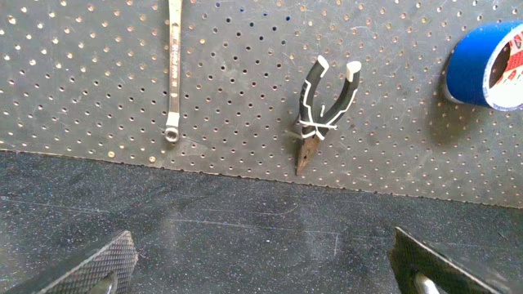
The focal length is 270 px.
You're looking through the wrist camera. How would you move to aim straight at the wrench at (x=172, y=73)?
Move the gripper 11.2 centimetres to the left and 1.4 centimetres up.
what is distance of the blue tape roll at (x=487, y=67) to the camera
28.3 centimetres or so.
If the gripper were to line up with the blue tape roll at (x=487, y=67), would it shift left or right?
I'm going with right.
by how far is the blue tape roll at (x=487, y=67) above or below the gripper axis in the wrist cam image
Roughly 2.5 centimetres up.
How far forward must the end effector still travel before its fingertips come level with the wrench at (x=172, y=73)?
The wrench at (x=172, y=73) is 23.5 centimetres ahead.
